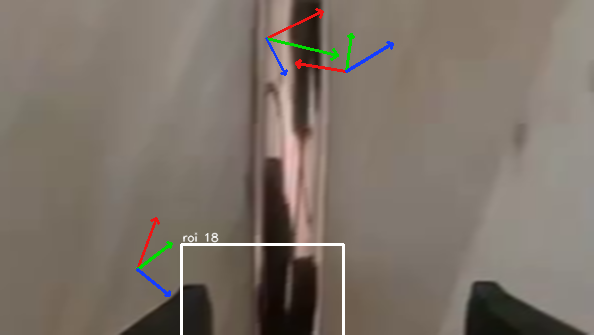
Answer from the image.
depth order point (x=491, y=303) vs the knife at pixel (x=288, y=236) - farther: the knife at pixel (x=288, y=236)
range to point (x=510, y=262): 137mm
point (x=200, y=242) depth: 124mm
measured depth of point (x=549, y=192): 140mm
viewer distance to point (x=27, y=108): 120mm
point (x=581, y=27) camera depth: 144mm
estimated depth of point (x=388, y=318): 130mm
